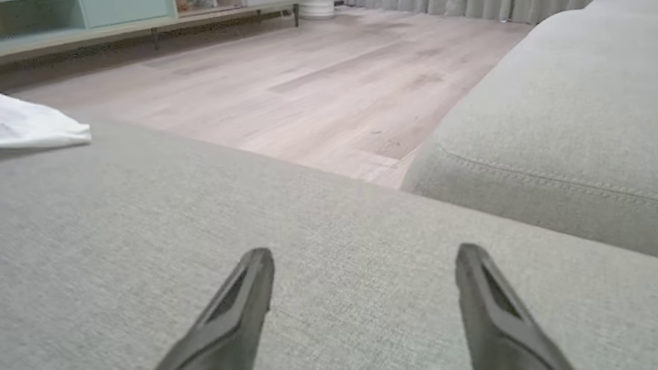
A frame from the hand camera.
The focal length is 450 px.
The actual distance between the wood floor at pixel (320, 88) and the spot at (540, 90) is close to 134.9 cm.
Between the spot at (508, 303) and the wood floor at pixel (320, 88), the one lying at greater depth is the wood floor at pixel (320, 88).
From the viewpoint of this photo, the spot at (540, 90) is 52.0 cm away.
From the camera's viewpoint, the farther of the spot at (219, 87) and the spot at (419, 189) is the spot at (219, 87).
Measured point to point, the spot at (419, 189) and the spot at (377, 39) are 235.0 cm apart.
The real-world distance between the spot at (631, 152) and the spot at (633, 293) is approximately 25.3 cm.
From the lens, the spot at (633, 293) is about 18.8 cm away.
